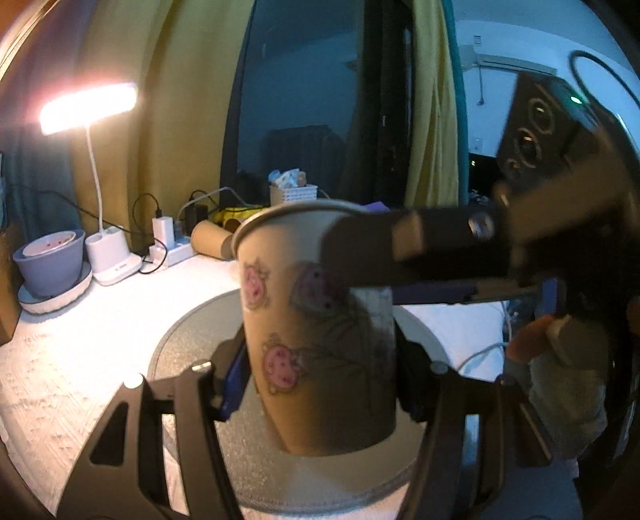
(1) At what distance from the camera does point x=161, y=329 appear in inches?
Solution: 9.6 inches
(2) At what distance from the camera does point x=163, y=161 appear in inches?
Solution: 15.7 inches
(3) At what distance from the camera does point x=356, y=347 appear in inches?
Solution: 2.8 inches
(4) At what distance from the camera does point x=111, y=225 appear in inches?
Solution: 13.7 inches
